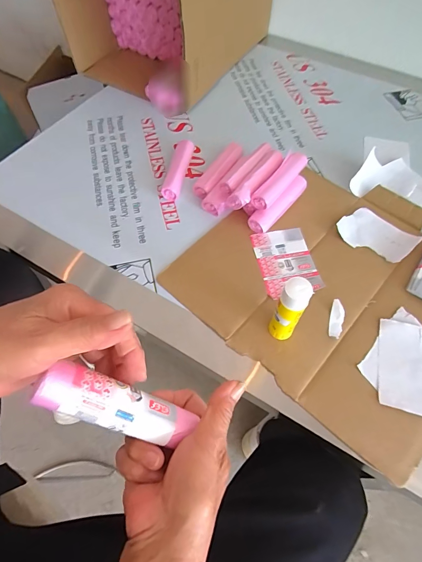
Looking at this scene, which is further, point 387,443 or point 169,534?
point 387,443

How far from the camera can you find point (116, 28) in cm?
71.4

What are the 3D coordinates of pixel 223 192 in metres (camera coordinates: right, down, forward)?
(0.019, -0.132, 0.498)

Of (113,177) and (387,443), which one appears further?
(113,177)

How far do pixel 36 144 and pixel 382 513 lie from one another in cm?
99.7

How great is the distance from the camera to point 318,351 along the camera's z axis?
1.313ft

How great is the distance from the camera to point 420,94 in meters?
0.684

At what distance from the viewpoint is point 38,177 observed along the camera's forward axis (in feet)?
1.803

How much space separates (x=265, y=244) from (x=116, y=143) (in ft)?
1.087

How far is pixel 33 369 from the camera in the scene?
0.196 m

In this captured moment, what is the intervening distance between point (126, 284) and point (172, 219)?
0.128m

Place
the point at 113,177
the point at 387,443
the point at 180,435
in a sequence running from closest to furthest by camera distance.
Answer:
the point at 180,435
the point at 387,443
the point at 113,177

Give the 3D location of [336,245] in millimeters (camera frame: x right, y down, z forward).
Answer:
(182, -51, 486)

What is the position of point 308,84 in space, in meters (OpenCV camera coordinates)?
(0.201, -0.406, 0.690)

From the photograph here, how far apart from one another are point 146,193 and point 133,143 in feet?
0.417

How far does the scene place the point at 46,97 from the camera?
104.0 cm

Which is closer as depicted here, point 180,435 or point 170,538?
point 170,538

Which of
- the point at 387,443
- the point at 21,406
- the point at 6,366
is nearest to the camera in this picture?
the point at 6,366

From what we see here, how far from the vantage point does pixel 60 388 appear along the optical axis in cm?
20.5

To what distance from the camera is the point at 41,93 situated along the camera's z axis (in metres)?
1.027

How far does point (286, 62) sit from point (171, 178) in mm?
448

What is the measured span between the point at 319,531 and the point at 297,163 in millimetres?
450

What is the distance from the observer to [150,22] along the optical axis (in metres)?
0.658
